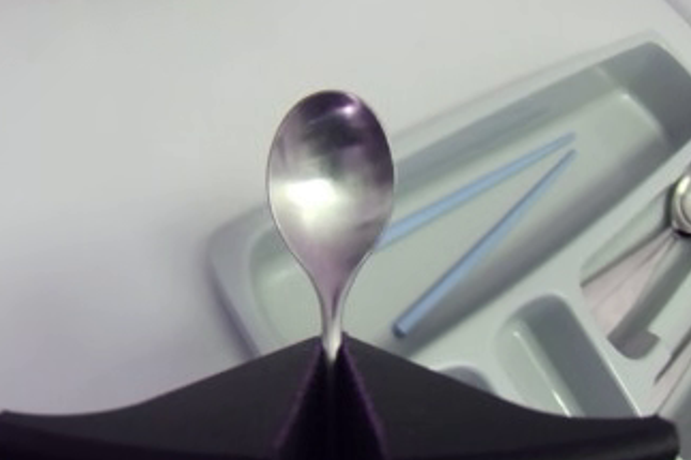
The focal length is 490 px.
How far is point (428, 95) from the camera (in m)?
0.294
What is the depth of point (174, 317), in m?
0.206
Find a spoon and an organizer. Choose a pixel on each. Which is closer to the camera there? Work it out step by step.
Spoon: at (330, 167), depth ≈ 10.7 cm
Organizer: at (516, 304), depth ≈ 18.8 cm
Compare the depths: 10.7 < 18.8
Closer to the camera: spoon
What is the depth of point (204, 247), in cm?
22.4
